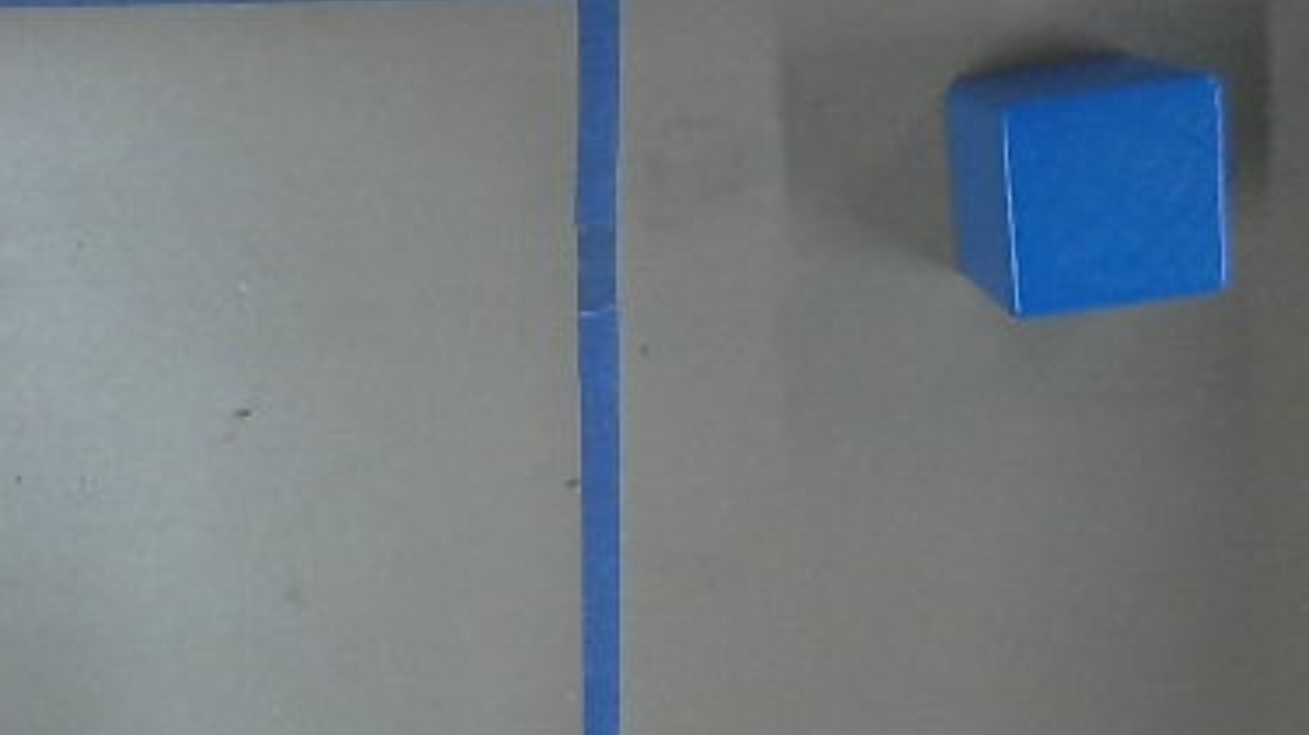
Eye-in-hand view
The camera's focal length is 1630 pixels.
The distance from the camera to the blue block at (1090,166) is 36.2 cm.
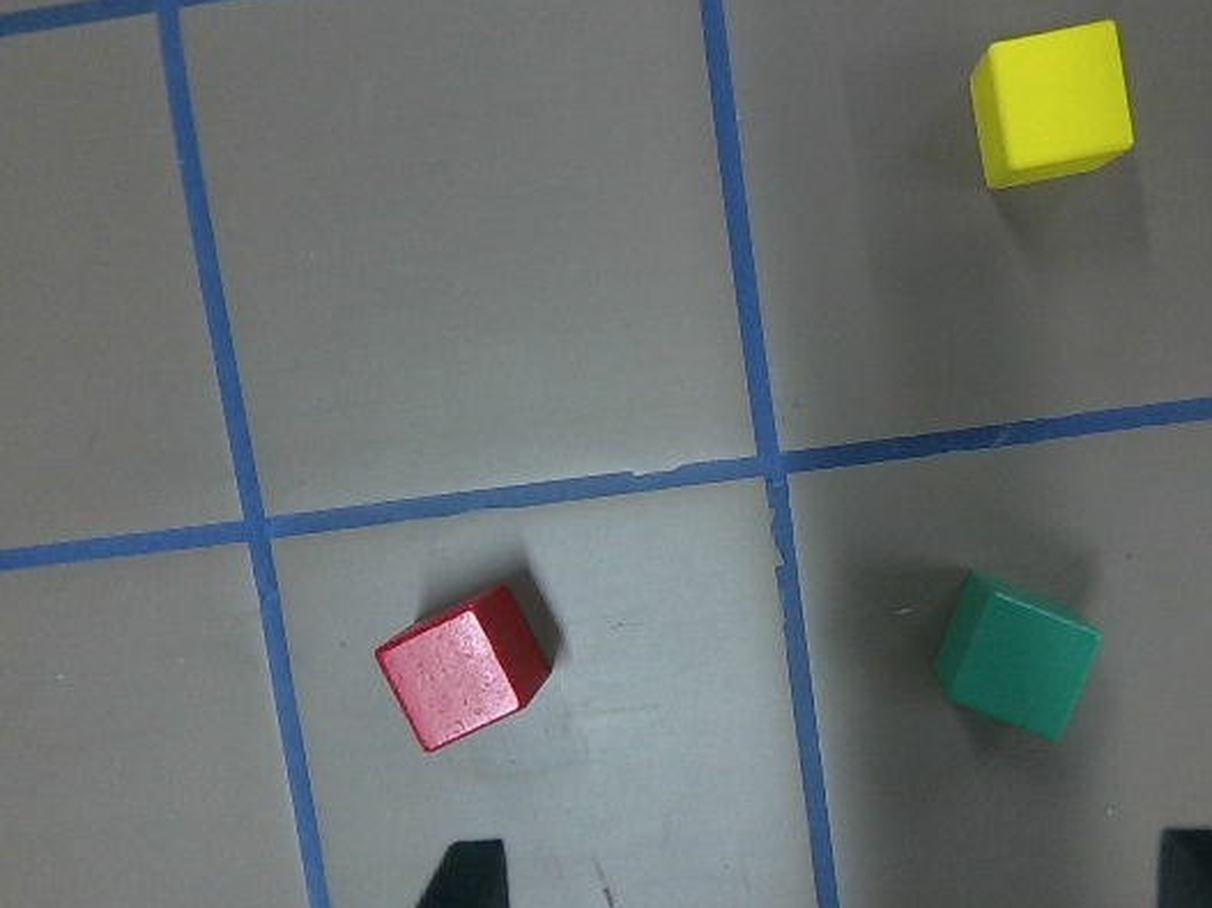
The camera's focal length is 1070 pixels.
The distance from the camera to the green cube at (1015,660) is 43.5 cm.
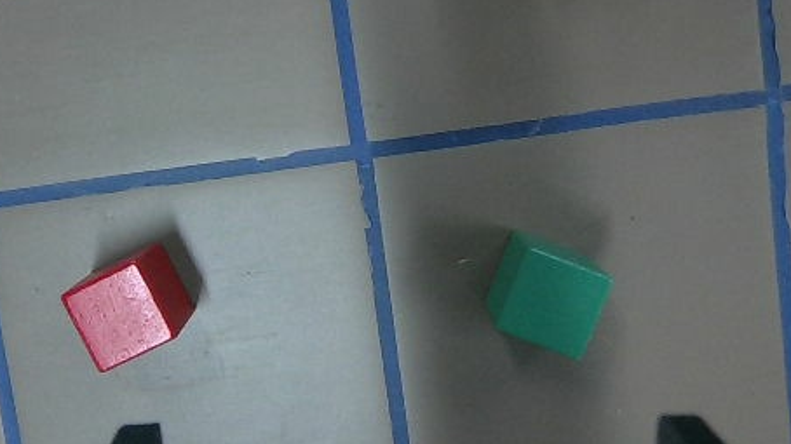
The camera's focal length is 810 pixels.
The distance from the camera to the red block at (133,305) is 44.5 cm.
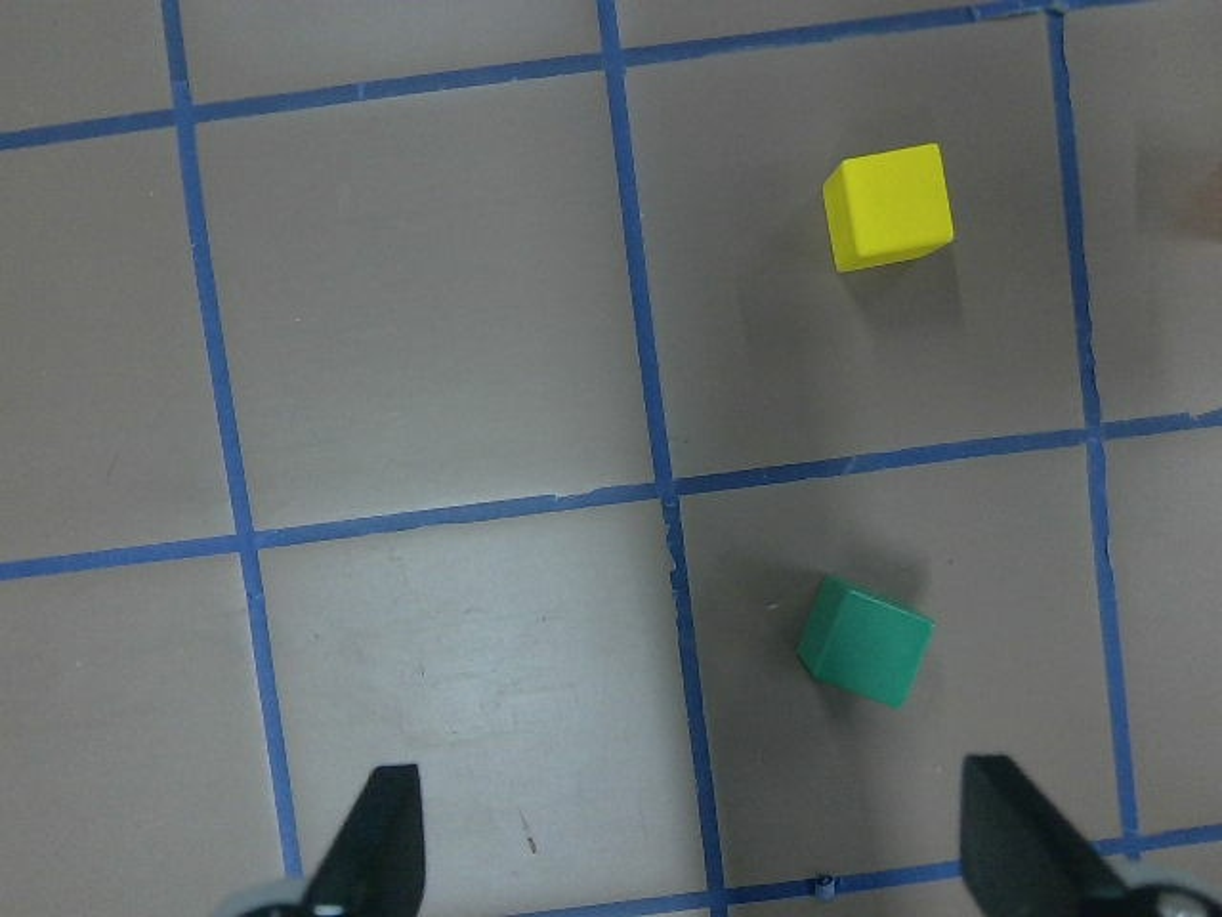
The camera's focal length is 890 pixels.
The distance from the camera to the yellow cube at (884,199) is 44.5 cm.
